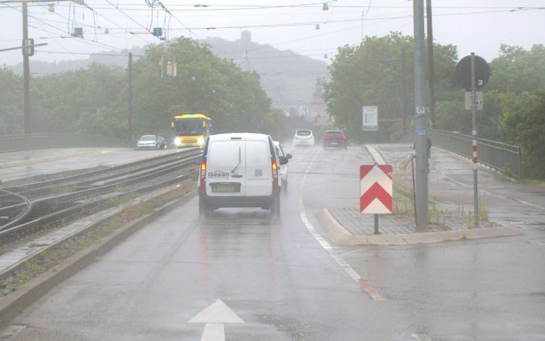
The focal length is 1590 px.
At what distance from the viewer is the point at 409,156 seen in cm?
2475

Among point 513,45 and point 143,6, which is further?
point 143,6

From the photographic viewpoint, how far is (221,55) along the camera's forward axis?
24796mm

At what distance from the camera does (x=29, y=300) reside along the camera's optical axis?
46.3 feet

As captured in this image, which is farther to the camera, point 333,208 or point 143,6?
point 143,6

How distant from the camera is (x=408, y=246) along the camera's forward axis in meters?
24.7

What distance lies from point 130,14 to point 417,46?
16.6 feet

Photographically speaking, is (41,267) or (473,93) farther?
(473,93)

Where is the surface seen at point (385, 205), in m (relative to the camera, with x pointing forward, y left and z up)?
(24.80, -1.75, -0.54)

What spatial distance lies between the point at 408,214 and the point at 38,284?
32.6 ft

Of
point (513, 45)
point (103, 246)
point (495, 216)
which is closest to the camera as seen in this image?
point (103, 246)

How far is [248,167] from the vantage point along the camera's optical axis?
33.0 m

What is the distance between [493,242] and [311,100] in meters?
3.55

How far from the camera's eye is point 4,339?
1235cm

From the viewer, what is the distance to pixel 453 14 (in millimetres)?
24561

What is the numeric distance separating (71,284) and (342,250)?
726 centimetres

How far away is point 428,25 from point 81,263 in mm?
8100

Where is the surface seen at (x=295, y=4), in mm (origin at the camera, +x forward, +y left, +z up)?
(26588, -387, 2745)

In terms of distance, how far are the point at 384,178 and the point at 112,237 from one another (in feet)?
14.4

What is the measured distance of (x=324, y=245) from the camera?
24.8 meters

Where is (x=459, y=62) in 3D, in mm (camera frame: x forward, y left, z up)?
(24585, -2879, 1652)

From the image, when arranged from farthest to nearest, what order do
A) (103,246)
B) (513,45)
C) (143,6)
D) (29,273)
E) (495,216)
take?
(495,216), (143,6), (513,45), (103,246), (29,273)

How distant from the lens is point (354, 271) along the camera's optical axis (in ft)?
81.5
